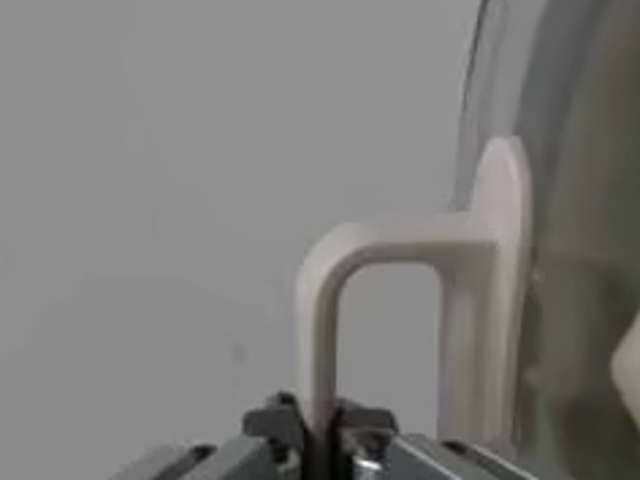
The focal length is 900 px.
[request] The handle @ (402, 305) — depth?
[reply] 553 millimeters
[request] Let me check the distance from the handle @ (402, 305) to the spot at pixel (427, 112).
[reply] 117 millimeters
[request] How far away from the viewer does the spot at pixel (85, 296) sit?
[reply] 540 millimeters
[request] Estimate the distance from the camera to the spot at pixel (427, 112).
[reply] 531 millimeters
